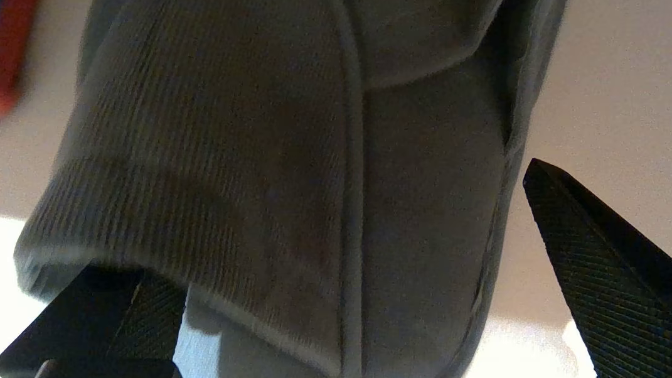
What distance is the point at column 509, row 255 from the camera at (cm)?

17.3 cm.

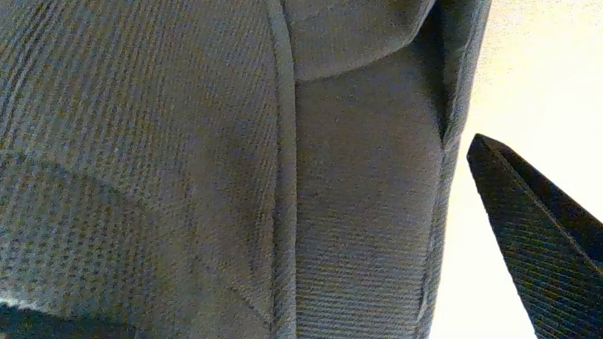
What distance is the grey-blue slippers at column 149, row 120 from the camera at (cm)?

10.0 cm.

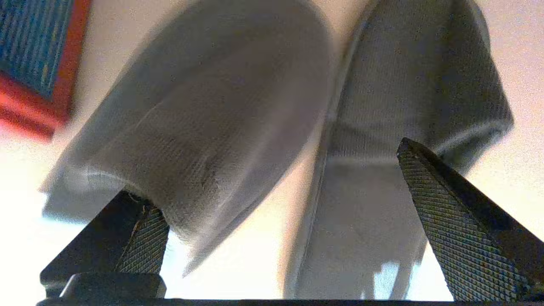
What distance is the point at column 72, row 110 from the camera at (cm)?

16.3 cm.

